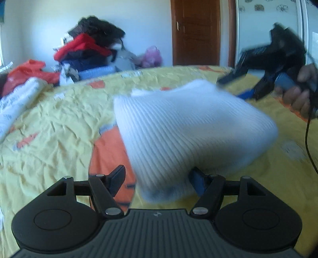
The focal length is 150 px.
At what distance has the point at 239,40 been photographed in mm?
1123

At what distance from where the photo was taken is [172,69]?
2.295 ft

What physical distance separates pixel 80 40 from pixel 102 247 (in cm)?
179.4

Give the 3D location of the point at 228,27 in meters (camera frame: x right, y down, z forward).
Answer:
(1.215, -1.779, 1.850)

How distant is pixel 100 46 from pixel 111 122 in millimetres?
1682

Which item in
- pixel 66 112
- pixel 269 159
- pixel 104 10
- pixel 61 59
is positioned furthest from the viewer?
pixel 104 10

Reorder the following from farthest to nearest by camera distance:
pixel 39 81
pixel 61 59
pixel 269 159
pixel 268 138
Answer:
pixel 61 59, pixel 39 81, pixel 269 159, pixel 268 138

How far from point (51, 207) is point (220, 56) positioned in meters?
2.964

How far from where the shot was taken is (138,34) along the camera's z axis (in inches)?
77.03

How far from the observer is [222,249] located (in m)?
0.036

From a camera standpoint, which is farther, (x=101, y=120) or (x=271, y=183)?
(x=101, y=120)

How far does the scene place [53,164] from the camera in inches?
8.10

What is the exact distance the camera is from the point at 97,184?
0.083 m

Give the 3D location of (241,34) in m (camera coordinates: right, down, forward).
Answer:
(0.837, -0.962, 1.061)

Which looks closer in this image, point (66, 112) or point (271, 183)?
point (271, 183)

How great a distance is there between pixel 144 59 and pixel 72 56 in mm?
1019

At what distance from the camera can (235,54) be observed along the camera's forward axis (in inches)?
48.77

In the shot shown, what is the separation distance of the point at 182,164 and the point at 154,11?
251.6 cm

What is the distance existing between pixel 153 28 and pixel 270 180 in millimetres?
2463

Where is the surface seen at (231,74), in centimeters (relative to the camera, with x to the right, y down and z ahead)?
(12.2, -9.3, 20.7)

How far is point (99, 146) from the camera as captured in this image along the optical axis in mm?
250

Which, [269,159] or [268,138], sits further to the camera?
[269,159]

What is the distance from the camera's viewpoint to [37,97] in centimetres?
45.1
